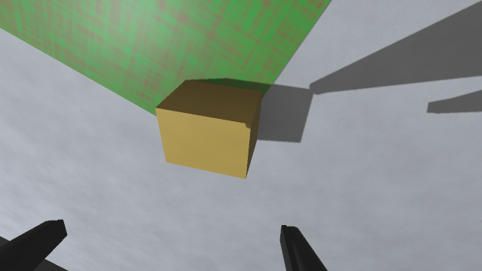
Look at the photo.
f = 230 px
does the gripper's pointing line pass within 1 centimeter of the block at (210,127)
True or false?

False.

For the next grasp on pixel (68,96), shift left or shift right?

left

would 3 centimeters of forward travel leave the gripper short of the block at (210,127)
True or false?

True.

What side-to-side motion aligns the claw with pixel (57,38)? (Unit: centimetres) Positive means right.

-11.3

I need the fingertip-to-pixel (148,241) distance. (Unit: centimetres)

31.2

